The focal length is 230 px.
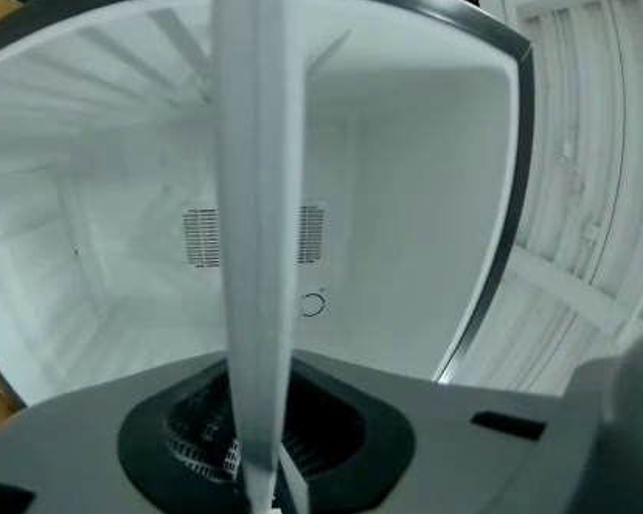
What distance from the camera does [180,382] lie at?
0.213 ft

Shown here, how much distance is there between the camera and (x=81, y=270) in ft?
0.719

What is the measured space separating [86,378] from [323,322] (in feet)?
1.217

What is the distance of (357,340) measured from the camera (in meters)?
0.383

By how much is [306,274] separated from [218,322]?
0.544ft

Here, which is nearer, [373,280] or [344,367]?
[344,367]

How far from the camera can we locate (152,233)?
10.40 inches

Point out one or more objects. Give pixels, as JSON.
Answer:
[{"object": "shelf", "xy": [252, 156]}]

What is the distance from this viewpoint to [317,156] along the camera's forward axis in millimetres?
290

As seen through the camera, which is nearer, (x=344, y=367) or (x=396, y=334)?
(x=344, y=367)

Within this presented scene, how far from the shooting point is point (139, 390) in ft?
0.183

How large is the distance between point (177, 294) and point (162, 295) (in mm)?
26

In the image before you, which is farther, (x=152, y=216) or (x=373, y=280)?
(x=373, y=280)

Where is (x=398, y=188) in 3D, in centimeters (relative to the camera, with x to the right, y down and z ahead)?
(9.2, -7.8, 27.4)

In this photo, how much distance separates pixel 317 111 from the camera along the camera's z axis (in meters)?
0.257

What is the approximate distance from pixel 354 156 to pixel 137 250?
0.335 metres

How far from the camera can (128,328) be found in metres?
0.291

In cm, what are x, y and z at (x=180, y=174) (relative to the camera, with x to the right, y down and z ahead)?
(-17.2, -10.4, 24.6)
